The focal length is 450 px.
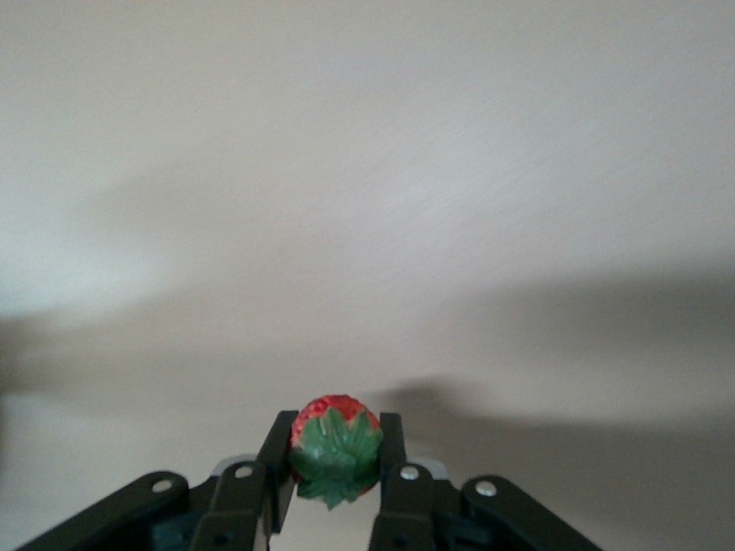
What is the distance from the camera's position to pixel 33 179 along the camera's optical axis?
278 millimetres

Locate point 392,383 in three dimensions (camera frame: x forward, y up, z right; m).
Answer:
(0.191, -0.046, 0.009)

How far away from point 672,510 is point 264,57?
0.243m

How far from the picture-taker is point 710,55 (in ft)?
0.454

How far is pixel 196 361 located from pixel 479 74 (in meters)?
0.193

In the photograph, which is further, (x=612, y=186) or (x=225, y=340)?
(x=225, y=340)

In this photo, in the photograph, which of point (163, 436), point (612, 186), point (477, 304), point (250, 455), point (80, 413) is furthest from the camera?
point (80, 413)

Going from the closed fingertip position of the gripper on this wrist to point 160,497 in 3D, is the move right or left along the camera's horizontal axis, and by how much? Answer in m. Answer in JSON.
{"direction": "left", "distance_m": 0.039}

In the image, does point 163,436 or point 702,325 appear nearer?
point 702,325

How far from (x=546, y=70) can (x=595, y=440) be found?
135 mm

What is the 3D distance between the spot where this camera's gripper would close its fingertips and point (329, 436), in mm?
35

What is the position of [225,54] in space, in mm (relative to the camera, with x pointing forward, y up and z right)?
(211, 106, -69)

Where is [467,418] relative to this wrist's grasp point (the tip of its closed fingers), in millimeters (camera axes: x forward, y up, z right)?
(15, 3, 50)

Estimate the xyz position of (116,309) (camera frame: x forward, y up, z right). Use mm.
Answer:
(258, -19, -148)

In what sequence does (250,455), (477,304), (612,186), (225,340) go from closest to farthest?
1. (250,455)
2. (612,186)
3. (477,304)
4. (225,340)

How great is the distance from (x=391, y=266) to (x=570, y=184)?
0.075 meters

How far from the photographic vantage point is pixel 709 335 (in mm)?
145

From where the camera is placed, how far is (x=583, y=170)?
0.155 m

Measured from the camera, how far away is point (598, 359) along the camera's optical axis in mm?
158

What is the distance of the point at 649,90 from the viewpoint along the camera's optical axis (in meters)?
0.145

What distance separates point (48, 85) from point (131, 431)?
21.3cm

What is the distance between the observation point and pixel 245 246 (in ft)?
0.709

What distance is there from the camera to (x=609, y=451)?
159 millimetres

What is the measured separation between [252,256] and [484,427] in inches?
5.12

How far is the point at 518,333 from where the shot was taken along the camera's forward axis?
0.553 feet

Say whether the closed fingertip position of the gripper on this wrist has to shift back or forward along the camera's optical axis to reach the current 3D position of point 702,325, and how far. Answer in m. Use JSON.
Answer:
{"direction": "back", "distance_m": 0.019}

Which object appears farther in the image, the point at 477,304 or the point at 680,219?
the point at 477,304
